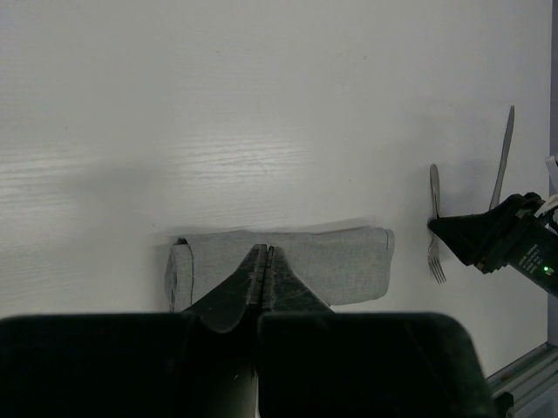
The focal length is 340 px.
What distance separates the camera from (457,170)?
500mm

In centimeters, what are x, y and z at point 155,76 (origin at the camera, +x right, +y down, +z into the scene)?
(-10.8, -11.8, 29.1)

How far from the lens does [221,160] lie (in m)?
0.33

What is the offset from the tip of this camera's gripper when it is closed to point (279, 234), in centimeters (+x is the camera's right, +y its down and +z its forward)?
(0.4, 0.5, 20.2)

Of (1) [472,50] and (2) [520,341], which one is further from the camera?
(2) [520,341]

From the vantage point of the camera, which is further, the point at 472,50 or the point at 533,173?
the point at 533,173

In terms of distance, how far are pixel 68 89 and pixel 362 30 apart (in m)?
0.32

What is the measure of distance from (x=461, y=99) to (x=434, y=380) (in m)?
0.56

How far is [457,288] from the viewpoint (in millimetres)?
520

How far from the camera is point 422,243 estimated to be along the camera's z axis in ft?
1.55

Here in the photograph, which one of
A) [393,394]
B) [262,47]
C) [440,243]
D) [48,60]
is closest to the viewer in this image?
[393,394]

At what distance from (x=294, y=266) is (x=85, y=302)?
191 millimetres

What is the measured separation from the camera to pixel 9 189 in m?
0.25

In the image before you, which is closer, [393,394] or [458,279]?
[393,394]

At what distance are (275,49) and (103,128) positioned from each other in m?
0.18

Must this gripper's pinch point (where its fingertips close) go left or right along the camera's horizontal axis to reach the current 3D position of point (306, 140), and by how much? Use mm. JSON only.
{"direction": "right", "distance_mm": 33}

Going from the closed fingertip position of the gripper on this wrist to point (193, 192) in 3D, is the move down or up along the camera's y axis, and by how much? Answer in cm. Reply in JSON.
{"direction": "up", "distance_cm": 3.6}

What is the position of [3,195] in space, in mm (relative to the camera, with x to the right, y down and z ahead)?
(-202, -13, 246)

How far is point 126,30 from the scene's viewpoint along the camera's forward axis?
27.7cm

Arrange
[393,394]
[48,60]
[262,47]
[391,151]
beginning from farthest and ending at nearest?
[391,151], [262,47], [48,60], [393,394]

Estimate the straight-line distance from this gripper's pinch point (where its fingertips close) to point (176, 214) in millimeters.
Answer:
182

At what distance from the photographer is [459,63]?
0.49 m

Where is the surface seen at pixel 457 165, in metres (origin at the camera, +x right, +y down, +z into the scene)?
(0.259, -0.071, 0.499)

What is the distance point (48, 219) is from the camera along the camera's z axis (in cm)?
26.0

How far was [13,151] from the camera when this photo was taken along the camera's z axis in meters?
0.25

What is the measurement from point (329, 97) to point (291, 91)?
0.160ft

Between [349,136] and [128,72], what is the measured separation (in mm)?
238
